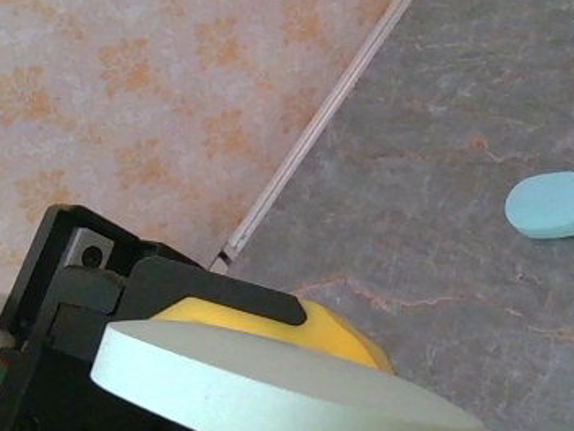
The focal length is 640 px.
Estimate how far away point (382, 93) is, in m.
0.59
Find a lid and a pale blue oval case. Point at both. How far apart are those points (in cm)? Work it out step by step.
Lid: at (304, 409), depth ≈ 7.1 cm
Pale blue oval case: at (553, 205), depth ≈ 41.8 cm
Difference across the image ≈ 16.2 cm
Depth difference = 41.8 - 7.1 = 34.7 cm
Straight-line distance = sqrt(difference across the image^2 + depth difference^2) = sqrt(16.2^2 + 34.7^2) = 38.3 cm
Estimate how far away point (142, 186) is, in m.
0.65
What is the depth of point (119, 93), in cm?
59.3
